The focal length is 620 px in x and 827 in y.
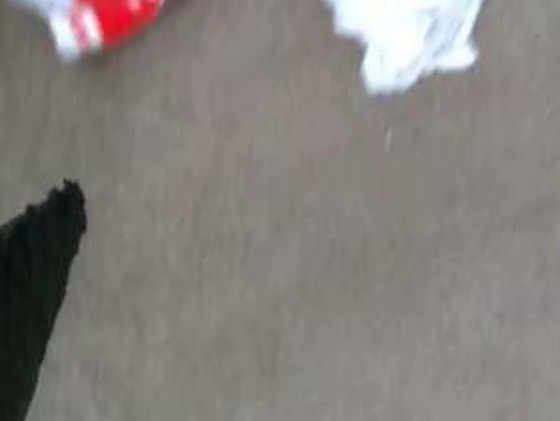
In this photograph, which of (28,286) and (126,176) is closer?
(28,286)

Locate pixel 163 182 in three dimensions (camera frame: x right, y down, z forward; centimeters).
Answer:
(-6.8, -1.2, 36.3)

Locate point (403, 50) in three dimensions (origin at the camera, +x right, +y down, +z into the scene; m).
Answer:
(0.062, -0.060, 0.307)

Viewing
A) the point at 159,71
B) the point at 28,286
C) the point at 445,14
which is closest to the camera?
the point at 28,286

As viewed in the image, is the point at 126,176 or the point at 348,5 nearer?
the point at 348,5

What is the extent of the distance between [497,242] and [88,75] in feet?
0.80

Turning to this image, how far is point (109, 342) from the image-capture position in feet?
1.24

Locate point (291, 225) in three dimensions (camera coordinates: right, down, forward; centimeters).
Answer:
(0.7, 0.6, 35.2)

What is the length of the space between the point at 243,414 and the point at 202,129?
129 millimetres

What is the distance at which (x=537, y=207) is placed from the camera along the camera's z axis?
33.0 cm

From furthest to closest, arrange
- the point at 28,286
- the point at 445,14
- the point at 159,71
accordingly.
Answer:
the point at 159,71 → the point at 445,14 → the point at 28,286

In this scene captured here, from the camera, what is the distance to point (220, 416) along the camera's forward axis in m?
0.37

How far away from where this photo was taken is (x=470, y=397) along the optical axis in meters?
0.35

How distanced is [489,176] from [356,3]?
10.1 cm

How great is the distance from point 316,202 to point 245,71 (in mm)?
68

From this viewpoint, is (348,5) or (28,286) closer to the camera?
(28,286)

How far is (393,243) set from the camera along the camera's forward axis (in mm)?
344

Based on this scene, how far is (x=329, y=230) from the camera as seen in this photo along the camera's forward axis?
1.143 feet

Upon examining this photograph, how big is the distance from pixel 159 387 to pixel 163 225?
7.4 cm

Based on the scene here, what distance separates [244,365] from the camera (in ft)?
1.20

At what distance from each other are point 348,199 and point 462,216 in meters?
0.06

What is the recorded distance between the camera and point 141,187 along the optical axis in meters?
0.37

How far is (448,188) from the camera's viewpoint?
0.34m
